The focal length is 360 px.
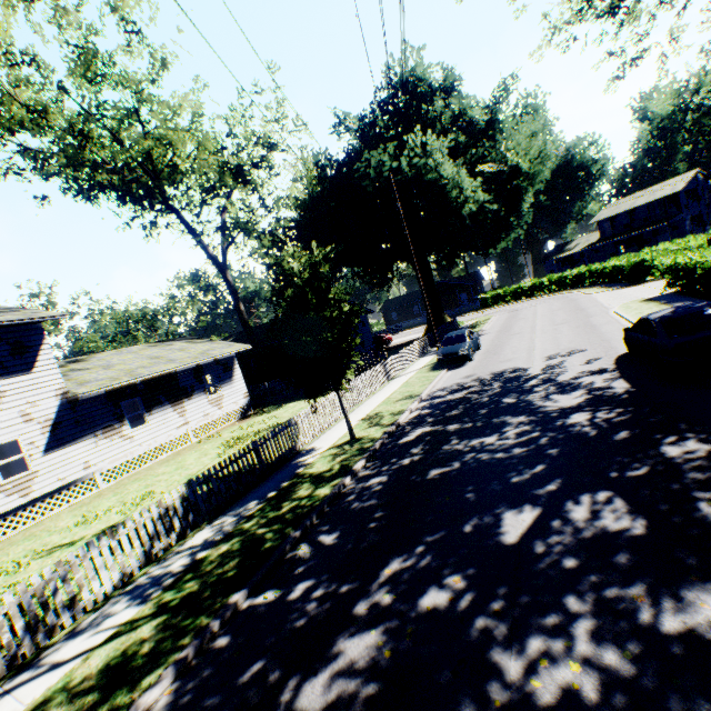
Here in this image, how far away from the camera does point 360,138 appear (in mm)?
35156

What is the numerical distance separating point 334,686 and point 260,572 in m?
2.86

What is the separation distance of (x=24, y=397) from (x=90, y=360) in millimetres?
6146

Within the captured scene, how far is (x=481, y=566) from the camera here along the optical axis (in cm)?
534

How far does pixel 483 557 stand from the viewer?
5.50 meters

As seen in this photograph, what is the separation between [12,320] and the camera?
552 inches

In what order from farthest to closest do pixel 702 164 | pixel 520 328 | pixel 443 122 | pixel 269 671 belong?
1. pixel 702 164
2. pixel 443 122
3. pixel 520 328
4. pixel 269 671

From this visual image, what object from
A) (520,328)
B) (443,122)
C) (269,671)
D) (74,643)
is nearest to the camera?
(269,671)

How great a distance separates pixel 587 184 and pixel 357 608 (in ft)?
291

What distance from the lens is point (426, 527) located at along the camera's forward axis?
21.8 ft

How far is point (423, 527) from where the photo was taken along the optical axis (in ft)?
21.9

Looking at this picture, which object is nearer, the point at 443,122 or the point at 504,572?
the point at 504,572

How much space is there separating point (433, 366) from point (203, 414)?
14.4 meters

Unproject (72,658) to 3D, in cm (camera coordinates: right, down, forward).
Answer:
(-469, 502, 589)

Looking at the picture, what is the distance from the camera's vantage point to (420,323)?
6862cm

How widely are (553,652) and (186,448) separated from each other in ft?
66.3

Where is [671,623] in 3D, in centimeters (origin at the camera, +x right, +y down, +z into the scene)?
(336, 285, 378)

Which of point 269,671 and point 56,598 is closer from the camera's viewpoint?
point 269,671

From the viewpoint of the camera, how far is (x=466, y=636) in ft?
14.2

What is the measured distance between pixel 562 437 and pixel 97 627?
33.8 feet

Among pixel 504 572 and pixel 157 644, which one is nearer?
pixel 504 572

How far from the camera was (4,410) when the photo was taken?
14.2 meters

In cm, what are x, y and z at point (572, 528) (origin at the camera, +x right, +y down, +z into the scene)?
(337, 268, 552)
